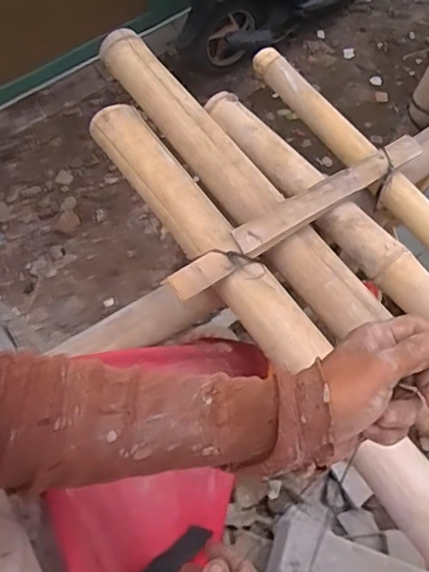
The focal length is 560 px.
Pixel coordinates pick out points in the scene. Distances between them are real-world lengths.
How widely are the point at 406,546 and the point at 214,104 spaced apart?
89.52 inches

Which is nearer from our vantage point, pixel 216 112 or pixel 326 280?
pixel 326 280

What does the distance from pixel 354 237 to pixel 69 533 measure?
1.368 feet

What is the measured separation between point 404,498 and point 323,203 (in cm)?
31.6

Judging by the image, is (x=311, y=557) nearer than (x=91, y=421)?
No

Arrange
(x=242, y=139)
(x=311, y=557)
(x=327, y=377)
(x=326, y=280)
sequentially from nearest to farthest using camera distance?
(x=327, y=377), (x=326, y=280), (x=242, y=139), (x=311, y=557)

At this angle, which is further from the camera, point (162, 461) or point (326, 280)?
point (326, 280)

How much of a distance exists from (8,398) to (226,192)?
38.3 centimetres

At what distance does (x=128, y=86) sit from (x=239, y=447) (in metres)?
0.547

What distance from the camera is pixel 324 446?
368 mm

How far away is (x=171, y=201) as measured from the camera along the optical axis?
68.9 centimetres

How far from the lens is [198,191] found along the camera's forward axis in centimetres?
68.3

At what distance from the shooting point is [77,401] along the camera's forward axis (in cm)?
39.2

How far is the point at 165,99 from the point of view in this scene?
28.63 inches

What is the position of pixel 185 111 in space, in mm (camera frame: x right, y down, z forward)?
(-40, -236, 724)

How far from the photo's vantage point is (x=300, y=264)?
658 mm

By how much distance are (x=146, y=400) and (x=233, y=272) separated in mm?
267

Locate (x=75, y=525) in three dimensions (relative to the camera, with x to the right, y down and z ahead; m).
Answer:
(-0.112, 0.188, 0.513)

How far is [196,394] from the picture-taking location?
39.0cm

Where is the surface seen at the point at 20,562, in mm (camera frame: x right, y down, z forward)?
(-140, 195, 469)

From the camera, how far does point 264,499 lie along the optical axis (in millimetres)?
2654

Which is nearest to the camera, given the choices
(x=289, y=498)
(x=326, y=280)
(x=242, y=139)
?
(x=326, y=280)

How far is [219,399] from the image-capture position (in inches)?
15.21
